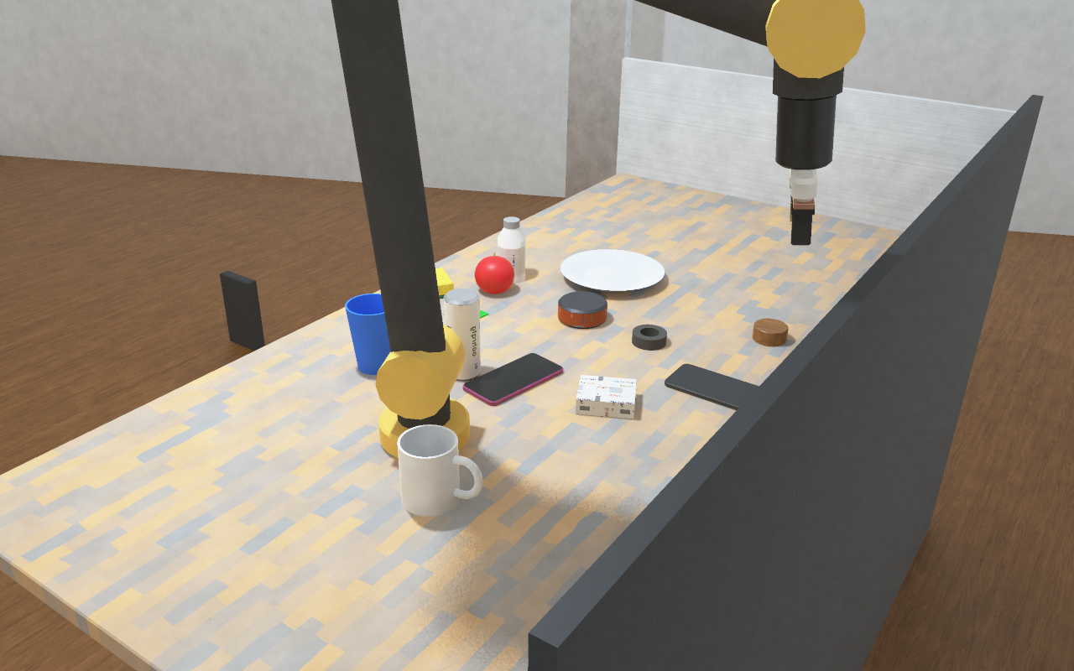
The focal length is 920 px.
the spot at 673,355 camera range	149 cm
the bottle seen at 513,247 vs the cup seen at 368,331 closest	the cup
range to the phone seen at 513,379	140 cm
the spot at 48,228 range from camera	394 cm
viewer distance to the spot at 303,405	134 cm
